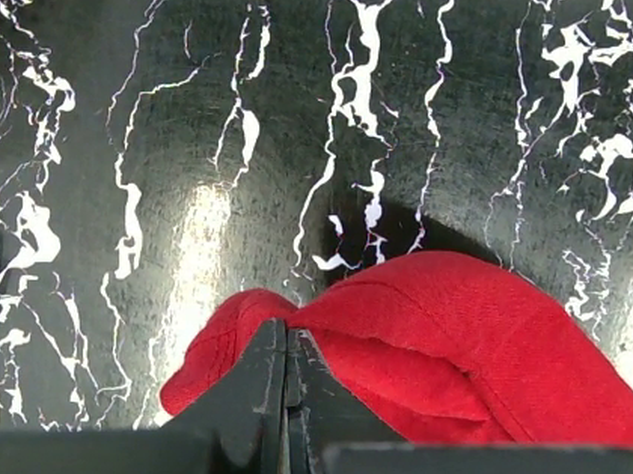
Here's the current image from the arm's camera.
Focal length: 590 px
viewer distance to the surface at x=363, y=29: 11.5 in
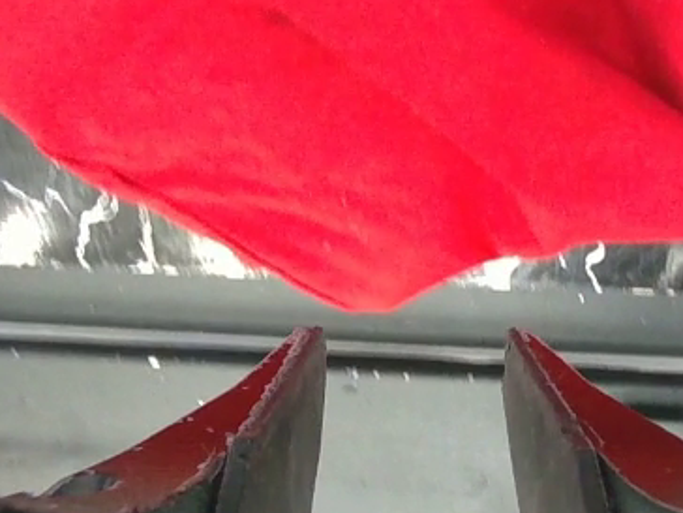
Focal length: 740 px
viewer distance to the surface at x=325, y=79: 9.5 in
